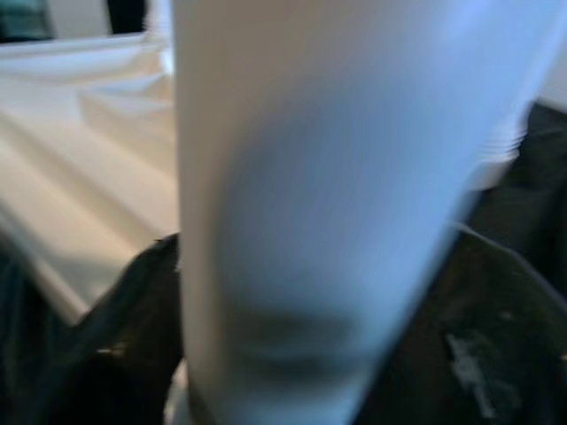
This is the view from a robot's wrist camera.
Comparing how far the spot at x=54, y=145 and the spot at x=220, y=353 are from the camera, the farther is the spot at x=54, y=145.
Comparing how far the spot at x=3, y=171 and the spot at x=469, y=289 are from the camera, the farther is the spot at x=3, y=171.
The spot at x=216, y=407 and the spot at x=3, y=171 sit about 23.1 cm from each other.
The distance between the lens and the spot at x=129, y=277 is 6.5 cm.
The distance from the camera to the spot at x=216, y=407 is 6.7 cm.
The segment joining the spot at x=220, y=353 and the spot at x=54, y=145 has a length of 26.7 cm.
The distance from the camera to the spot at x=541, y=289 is 6.3 cm.
